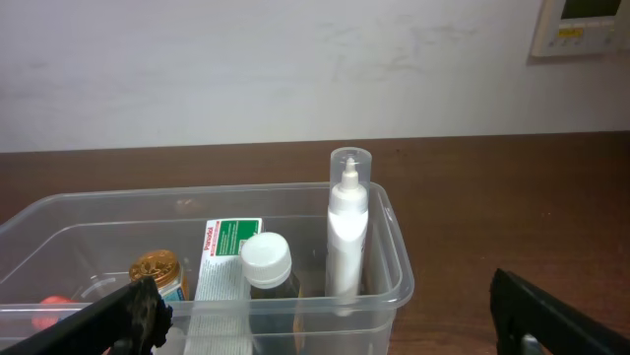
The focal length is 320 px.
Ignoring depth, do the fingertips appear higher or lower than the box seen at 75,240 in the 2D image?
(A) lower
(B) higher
(A) lower
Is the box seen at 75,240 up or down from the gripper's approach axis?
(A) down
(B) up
(A) down
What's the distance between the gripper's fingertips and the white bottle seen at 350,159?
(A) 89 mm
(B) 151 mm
(B) 151 mm
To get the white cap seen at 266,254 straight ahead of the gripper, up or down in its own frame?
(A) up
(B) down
(B) down
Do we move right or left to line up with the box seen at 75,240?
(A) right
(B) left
(B) left
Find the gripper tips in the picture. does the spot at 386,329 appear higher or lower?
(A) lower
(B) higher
(A) lower
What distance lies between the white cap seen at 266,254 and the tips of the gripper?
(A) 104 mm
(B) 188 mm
(A) 104 mm
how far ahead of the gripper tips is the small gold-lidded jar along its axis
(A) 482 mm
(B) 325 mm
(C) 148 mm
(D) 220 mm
(C) 148 mm
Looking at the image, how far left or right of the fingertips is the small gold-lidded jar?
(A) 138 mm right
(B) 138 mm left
(B) 138 mm left
